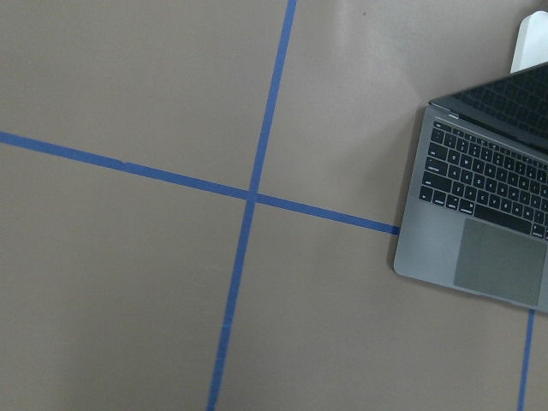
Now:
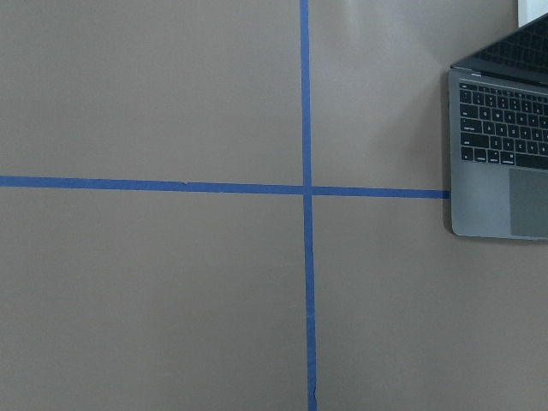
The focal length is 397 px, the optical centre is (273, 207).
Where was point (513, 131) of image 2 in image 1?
[478, 181]
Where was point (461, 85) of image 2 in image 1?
[435, 123]
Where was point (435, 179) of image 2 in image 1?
[387, 212]
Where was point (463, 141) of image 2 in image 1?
[425, 180]
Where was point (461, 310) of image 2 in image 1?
[384, 350]
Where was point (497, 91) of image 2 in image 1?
[471, 137]
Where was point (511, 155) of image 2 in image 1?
[471, 205]
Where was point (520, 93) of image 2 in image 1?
[494, 145]
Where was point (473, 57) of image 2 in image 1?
[455, 98]
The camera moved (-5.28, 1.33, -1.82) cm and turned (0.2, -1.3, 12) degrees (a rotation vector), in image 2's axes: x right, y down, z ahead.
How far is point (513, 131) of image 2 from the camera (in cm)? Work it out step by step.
Match in image 1: (478, 181)
Lens distortion: small
With the camera's turn undone = (478, 181) rotated by (-0.2, 1.3, -12) degrees = (479, 139)
Disparity in x = 479 - 513 = -34 px
Pixels from centre = 479 - 273 = 206 px
Depth = (focal length * move right - pixels from centre * move ahead) / disparity = (397 * (-5.28) - 206 * (-1.82)) / (-34) = (-2096.16 - (-374.92)) / (-34) = -1721.24 / (-34) = 50.6 cm
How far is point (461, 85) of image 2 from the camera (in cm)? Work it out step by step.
Match in image 1: (435, 123)
Lens distortion: small
With the camera's turn undone = (435, 123) rotated by (-0.2, 1.3, -12) degrees = (424, 91)
Disparity in x = 424 - 461 = -37 px
Pixels from centre = 424 - 273 = 151 px
Depth = (focal length * move right - pixels from centre * move ahead) / disparity = (397 * (-5.28) - 151 * (-1.82)) / (-37) = (-2096.16 - (-274.82)) / (-37) = -1821.34 / (-37) = 49.2 cm
